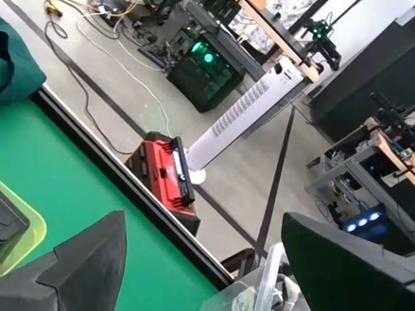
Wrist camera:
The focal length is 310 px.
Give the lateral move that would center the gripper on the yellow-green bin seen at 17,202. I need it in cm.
Left: 15.7 cm

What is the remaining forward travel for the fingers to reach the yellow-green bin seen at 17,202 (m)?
0.149 m

